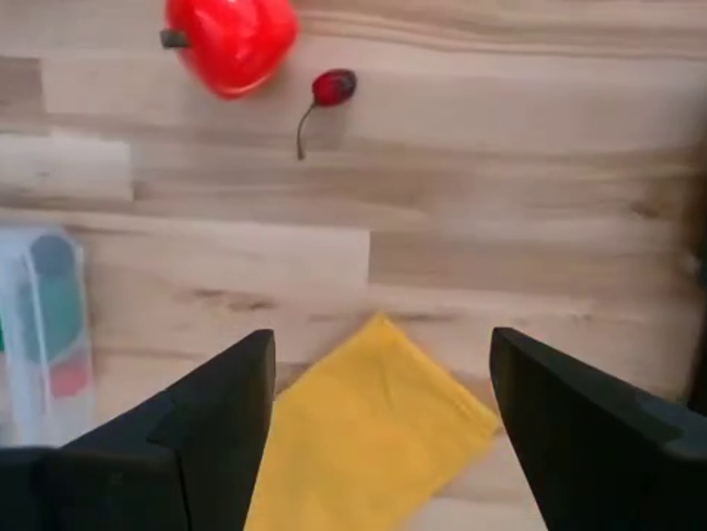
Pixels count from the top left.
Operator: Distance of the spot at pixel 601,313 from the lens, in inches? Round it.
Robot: 12 inches.
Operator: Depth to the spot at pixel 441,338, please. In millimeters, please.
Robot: 302 millimeters.
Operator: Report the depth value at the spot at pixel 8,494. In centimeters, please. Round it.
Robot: 4 centimeters.
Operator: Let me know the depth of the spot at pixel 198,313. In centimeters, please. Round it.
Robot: 30 centimeters.
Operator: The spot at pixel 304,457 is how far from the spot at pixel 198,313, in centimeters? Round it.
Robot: 12 centimeters.
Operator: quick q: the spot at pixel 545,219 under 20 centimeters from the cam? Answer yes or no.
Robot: No.
